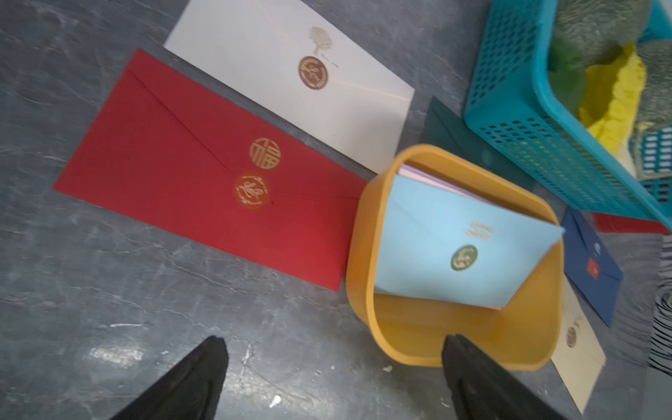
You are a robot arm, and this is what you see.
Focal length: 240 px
Assuming they are the same real size, which would fill more of this camera's frame, the red envelope seen at (178, 161) or the green envelope seen at (449, 133)?
Options: the green envelope | the red envelope
Answer: the red envelope
If the camera faces along -z, as in OpenGL, which would have the smaller z coordinate, the red envelope seen at (178, 161) or the green envelope seen at (449, 133)?
Options: the green envelope | the red envelope
Answer: the green envelope
Which side edge, left or right, could the green envelope seen at (449, 133) reach with the shorter sideways trip?
Options: right | left
Answer: right
Which side of the red envelope seen at (178, 161), left or right in the camera view, faces away from the green envelope seen at (449, 133)?
Options: right | left
Answer: left
